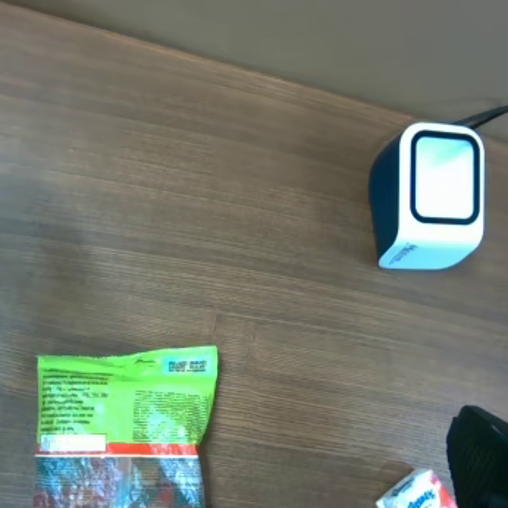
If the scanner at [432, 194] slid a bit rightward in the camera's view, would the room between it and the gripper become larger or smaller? Larger.
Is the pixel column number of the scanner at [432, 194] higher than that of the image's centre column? Yes.
